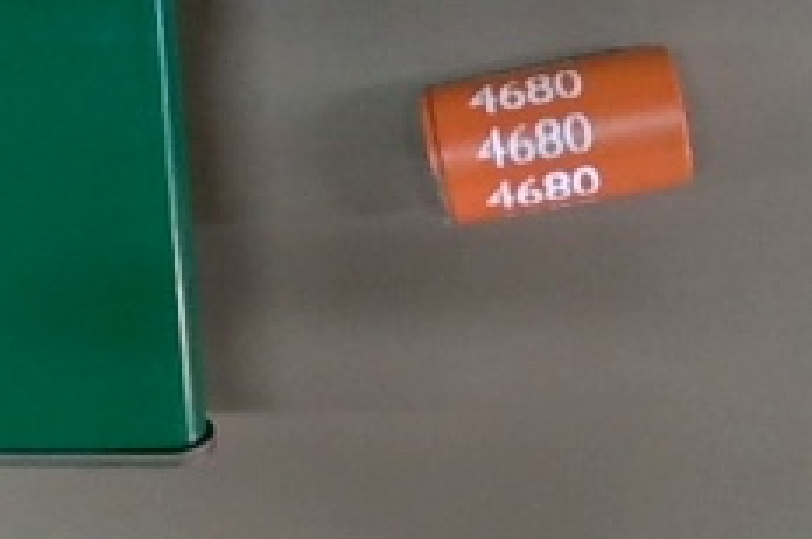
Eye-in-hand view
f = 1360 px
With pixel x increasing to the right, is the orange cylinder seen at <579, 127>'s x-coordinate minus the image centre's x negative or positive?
positive
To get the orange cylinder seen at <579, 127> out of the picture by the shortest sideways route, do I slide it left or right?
right
